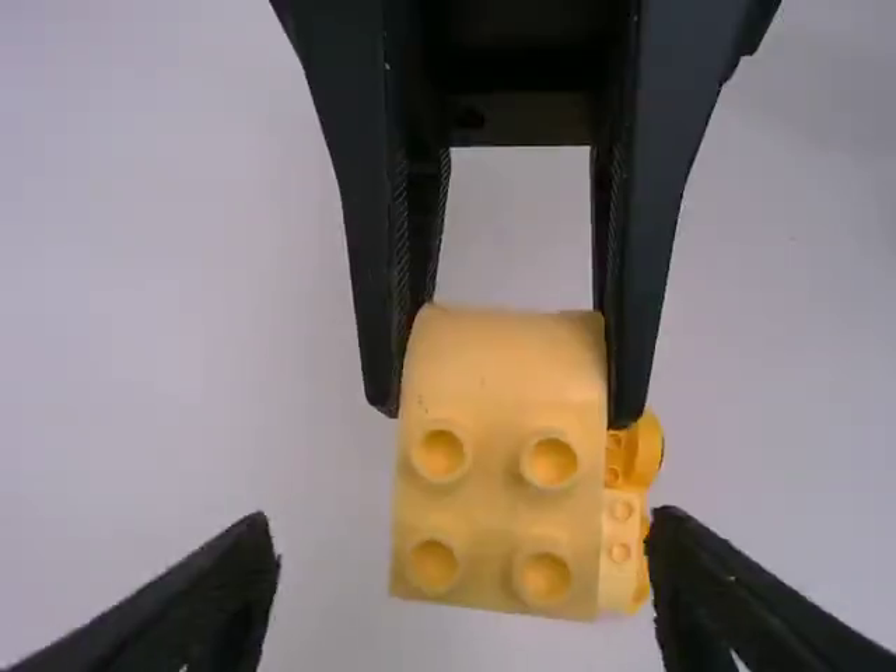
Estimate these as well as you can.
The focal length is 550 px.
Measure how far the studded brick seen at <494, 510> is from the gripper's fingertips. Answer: 0.7in
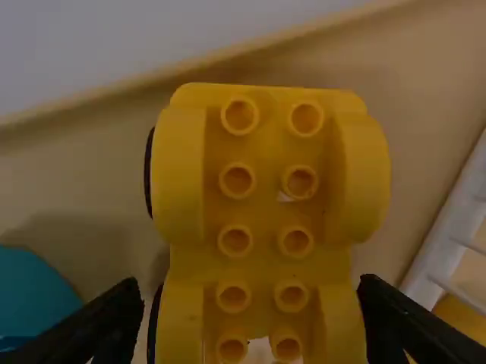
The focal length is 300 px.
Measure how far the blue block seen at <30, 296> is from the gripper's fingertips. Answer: 2.5in
